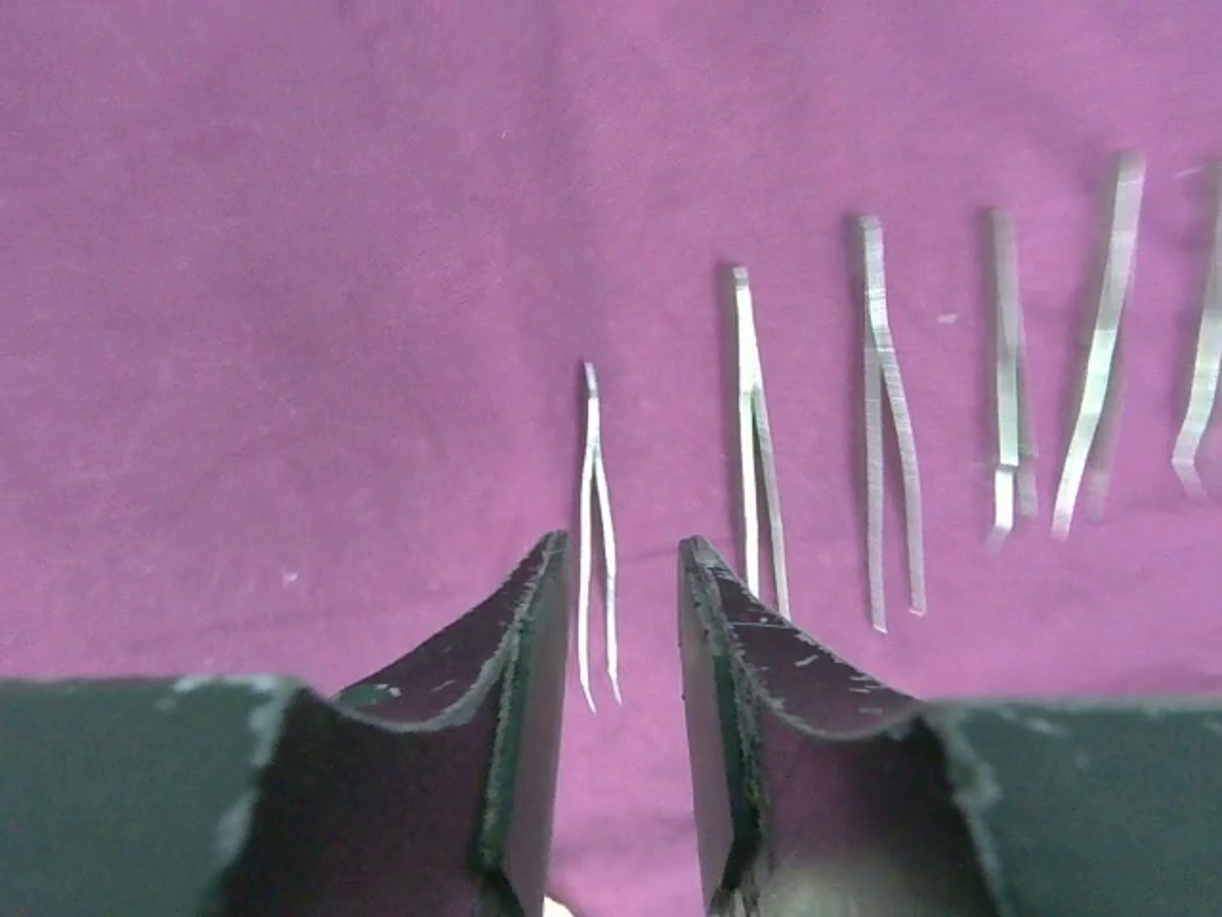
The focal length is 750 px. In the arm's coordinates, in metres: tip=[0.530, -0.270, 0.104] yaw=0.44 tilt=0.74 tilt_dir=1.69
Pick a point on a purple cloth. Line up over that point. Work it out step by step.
Purple cloth: at (325, 243)
Where the gripper would land: (561, 485)
Gap right in the image: about -0.060 m
Gap up in the image: about 0.066 m
Image right, in the arm's axes = (cos(yaw), sin(yaw)) = (cos(0.44), sin(0.44)) = (0.905, 0.426)
Image up, in the arm's axes = (-sin(yaw), cos(yaw)) = (-0.426, 0.905)
Move = gap right * image right + gap up * image up = -0.060 * (0.905, 0.426) + 0.066 * (-0.426, 0.905) = (-0.082, 0.034) m
Target = tip + move = (0.530, -0.270) + (-0.082, 0.034) = (0.448, -0.236) m
Distance to move = sqrt((-0.082)^2 + 0.034^2) = 0.089 m
Lined up to begin with (within 0.02 m)? 0.089 >= 0.02, so no
